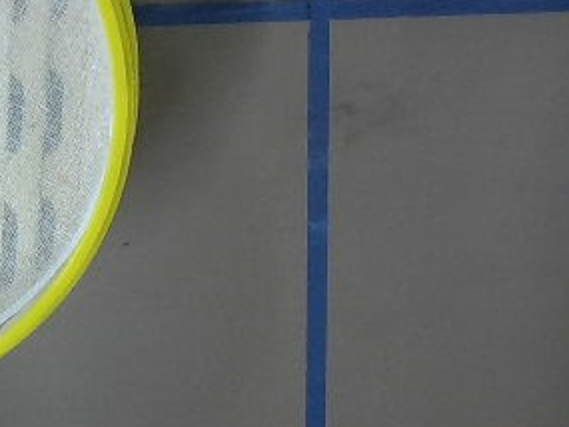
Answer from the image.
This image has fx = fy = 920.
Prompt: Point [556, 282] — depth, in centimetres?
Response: 48.1 centimetres

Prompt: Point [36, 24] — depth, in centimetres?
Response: 32.1 centimetres

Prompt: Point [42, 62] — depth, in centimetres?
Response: 32.5 centimetres

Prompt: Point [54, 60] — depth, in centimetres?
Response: 32.5 centimetres

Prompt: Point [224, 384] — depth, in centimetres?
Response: 46.9 centimetres

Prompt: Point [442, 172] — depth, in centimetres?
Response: 45.5 centimetres

